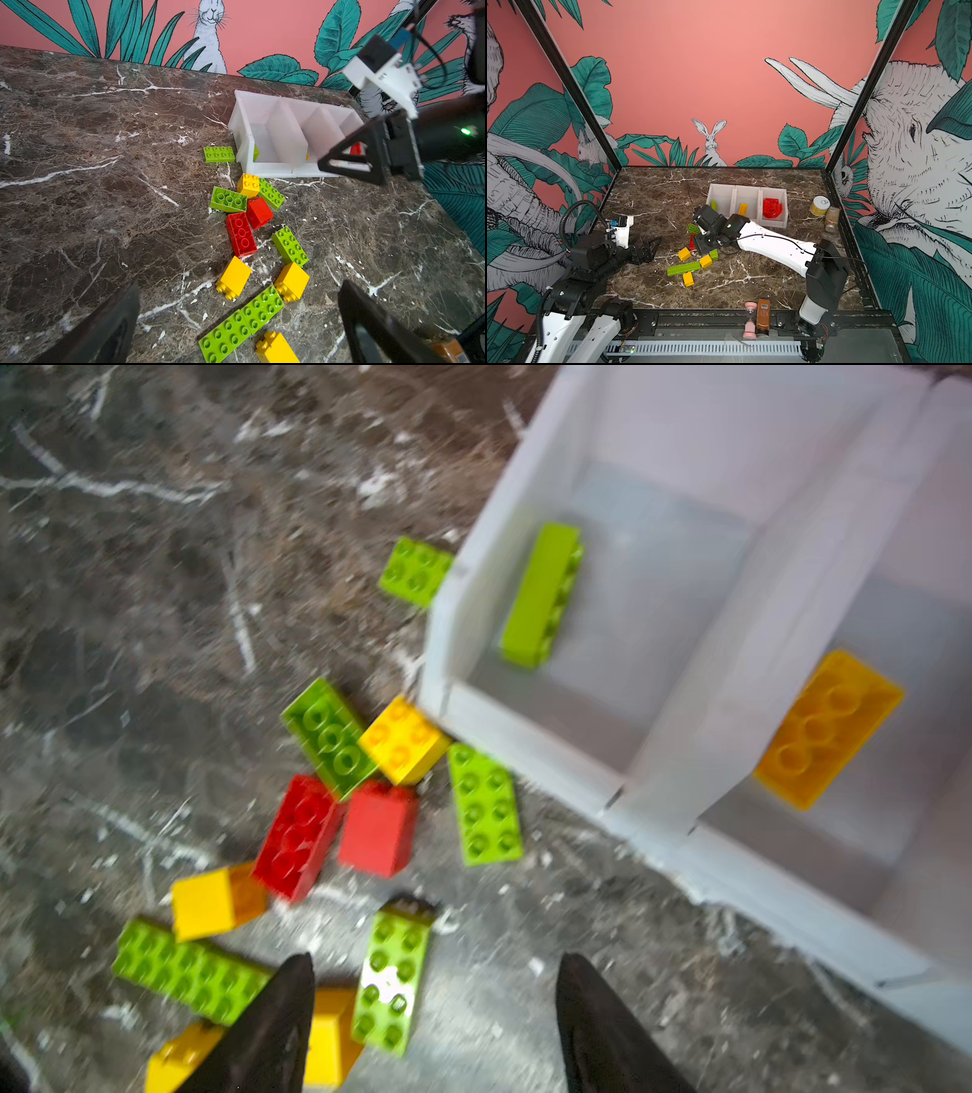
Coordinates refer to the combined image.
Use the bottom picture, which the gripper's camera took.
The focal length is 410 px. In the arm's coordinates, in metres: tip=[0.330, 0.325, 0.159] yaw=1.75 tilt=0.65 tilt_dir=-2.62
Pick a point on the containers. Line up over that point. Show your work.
Containers: pixel (515, 748)
Going straight down, the gripper lands at: (489, 873)
Offset right in the picture ≈ 0.018 m
Offset up in the picture ≈ 0.061 m
Picture right, in the arm's axes = (cos(yaw), sin(yaw)) = (cos(1.75), sin(1.75)) = (-0.178, 0.984)
Picture up, in the arm's axes = (-sin(yaw), cos(yaw)) = (-0.984, -0.178)
Move = offset right · picture right + offset up · picture up = 0.018 · (-0.178, 0.984) + 0.061 · (-0.984, -0.178) = (-0.063, 0.007) m
Target = tip + move = (0.330, 0.325) + (-0.063, 0.007) = (0.267, 0.332) m
Length of the move = √((-0.063)² + 0.007²) = 0.063 m
Lined up before the move (within 0.02 m)? 0.063 ≥ 0.02, so no
